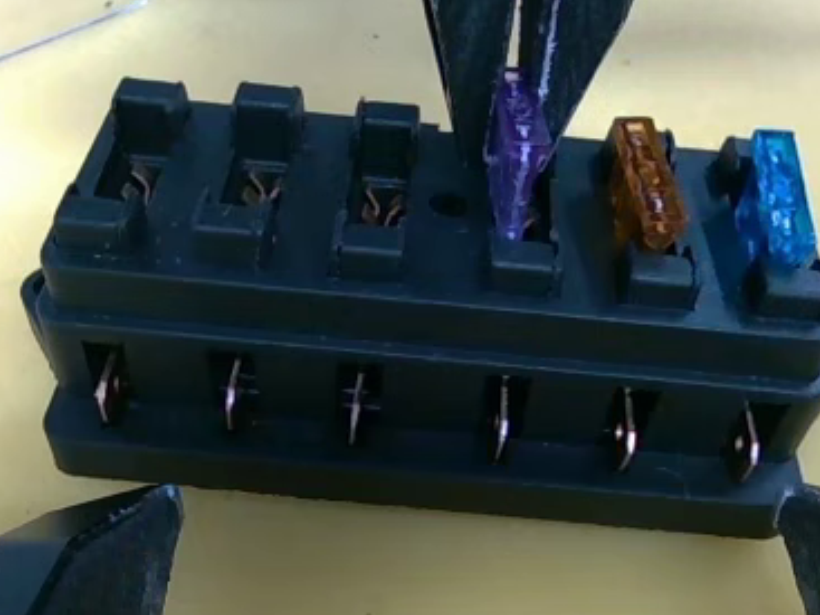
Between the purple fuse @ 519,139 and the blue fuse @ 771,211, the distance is 2.9 centimeters.
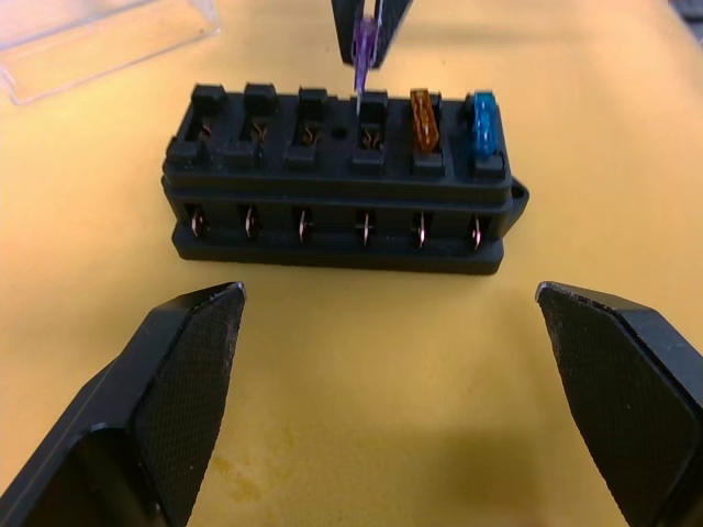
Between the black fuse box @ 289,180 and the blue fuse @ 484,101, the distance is 5.5 centimeters.
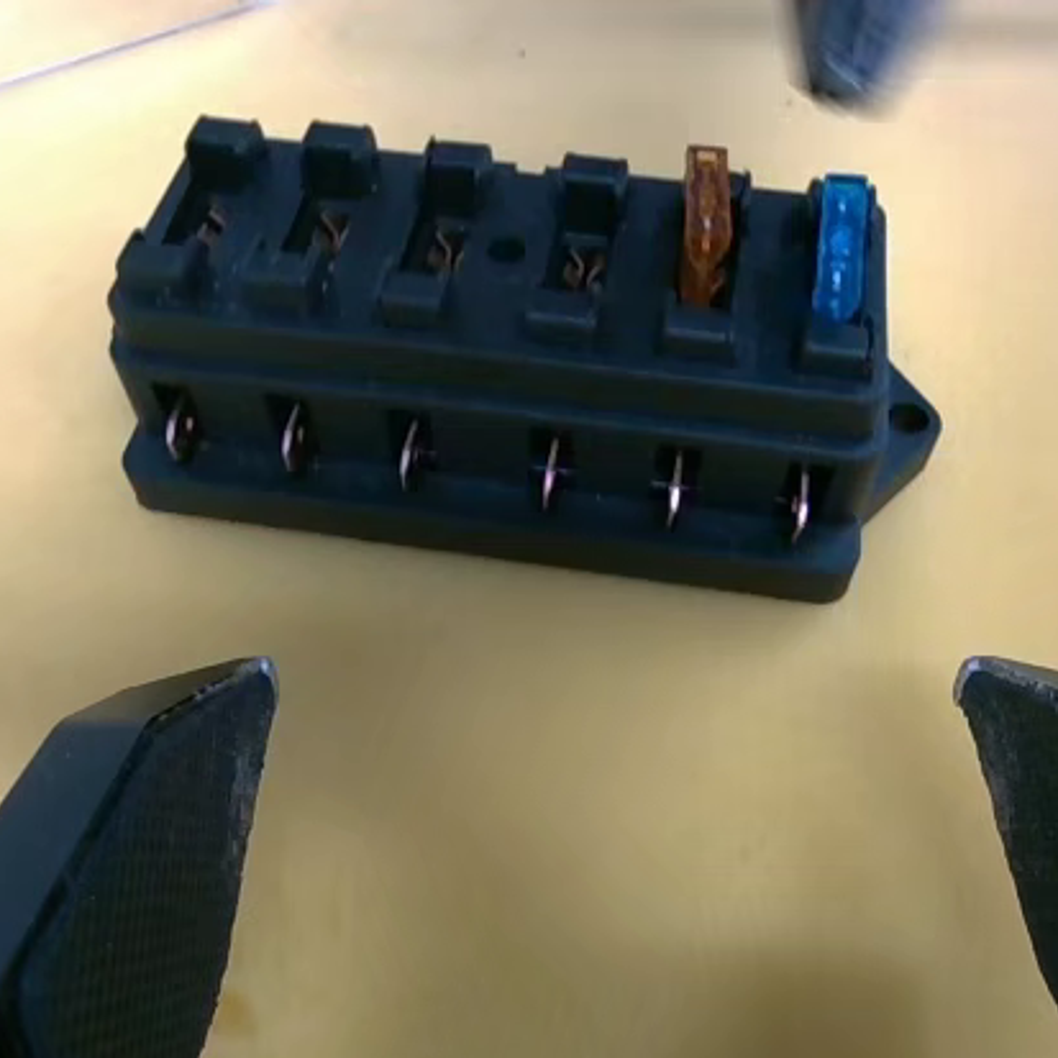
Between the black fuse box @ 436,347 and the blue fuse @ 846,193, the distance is 4.9 centimeters.
